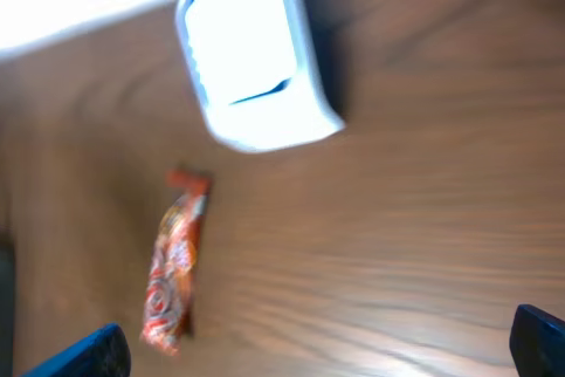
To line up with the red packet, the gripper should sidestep left.
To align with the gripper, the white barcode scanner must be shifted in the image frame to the right.
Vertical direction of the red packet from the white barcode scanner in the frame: down
